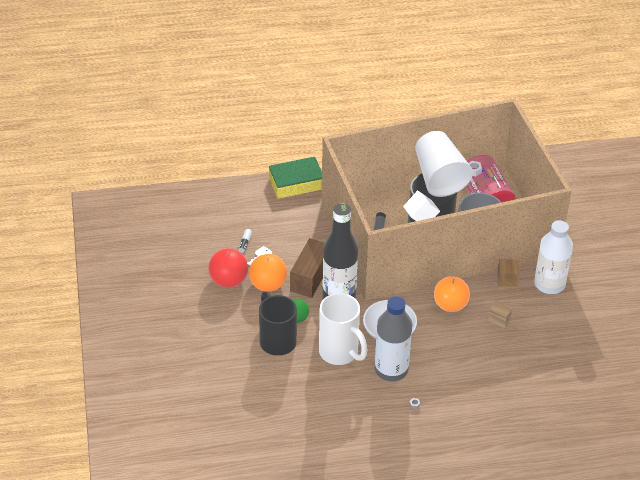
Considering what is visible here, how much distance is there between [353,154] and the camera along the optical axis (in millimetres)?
2846

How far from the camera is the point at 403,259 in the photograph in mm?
2705

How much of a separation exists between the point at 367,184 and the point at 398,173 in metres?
0.063

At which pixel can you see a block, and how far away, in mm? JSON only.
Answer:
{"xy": [308, 269], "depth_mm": 2733}

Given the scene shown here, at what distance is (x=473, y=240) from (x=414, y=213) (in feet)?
0.379

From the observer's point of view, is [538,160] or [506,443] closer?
[506,443]

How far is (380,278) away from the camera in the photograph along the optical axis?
2722 mm

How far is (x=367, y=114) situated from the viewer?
13.368 feet

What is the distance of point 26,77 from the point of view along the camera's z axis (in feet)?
13.645

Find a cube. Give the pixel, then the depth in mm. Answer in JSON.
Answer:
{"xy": [508, 272], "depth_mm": 2759}

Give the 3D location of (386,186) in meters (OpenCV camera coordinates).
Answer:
(0.127, -0.102, 2.935)

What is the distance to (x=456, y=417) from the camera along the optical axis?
257.5cm

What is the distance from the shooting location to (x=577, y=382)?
2.631 metres

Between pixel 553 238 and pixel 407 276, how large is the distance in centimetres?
26.7

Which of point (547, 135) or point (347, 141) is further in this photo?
point (547, 135)

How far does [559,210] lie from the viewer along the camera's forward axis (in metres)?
2.742

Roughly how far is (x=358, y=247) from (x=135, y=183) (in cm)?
129.1

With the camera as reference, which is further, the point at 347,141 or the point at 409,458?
the point at 347,141

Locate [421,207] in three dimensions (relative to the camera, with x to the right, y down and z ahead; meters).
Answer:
(0.180, -0.058, 2.723)
